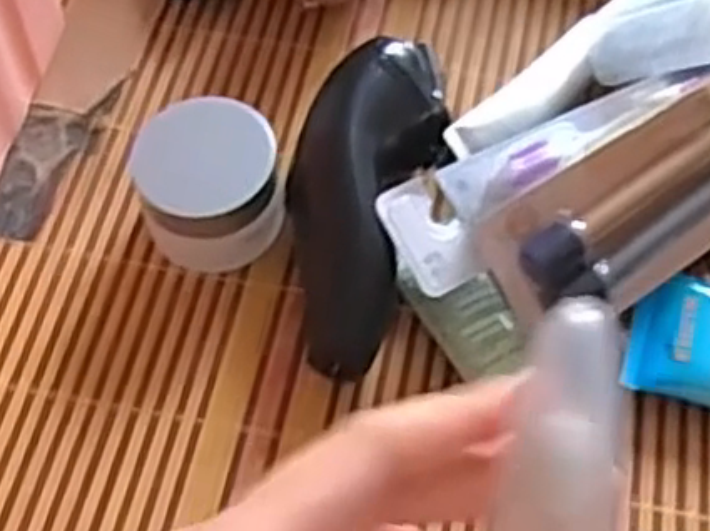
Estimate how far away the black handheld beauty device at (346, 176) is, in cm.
42.2
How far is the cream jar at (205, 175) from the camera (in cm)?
42.6
